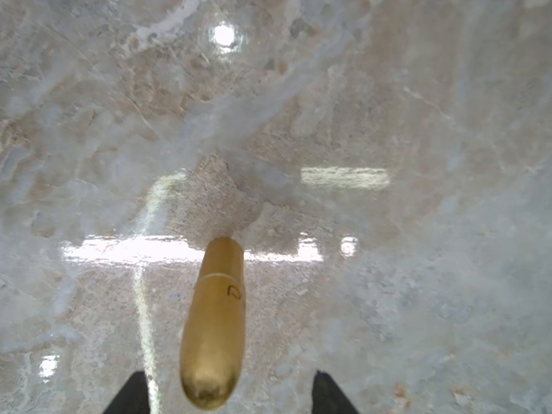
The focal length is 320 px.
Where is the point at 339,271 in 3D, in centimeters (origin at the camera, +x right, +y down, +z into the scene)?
(2.8, 2.8, 15.4)

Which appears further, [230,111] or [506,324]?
[506,324]

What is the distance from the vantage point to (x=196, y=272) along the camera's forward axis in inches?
5.81

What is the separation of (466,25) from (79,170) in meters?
0.161

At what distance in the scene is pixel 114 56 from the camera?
0.388ft

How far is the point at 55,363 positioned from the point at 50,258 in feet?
0.186

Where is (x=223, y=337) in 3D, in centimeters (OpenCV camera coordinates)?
(-1.4, 3.2, 8.4)

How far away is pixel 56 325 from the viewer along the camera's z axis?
0.150 meters

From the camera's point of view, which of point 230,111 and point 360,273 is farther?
point 360,273

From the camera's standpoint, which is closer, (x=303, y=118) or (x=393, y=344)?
(x=303, y=118)

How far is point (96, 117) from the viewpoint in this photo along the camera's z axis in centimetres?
12.4

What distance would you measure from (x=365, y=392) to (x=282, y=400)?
0.043 m

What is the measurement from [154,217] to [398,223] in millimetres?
107

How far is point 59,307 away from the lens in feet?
0.482

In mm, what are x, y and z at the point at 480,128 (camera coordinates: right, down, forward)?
(80, -29, 141)

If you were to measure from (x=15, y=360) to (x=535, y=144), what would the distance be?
0.848 feet

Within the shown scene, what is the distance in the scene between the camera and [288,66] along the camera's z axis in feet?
0.415

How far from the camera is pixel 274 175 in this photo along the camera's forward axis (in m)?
0.138

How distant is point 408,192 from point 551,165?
0.057 meters

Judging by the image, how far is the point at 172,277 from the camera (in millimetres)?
147

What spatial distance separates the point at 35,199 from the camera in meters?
0.131
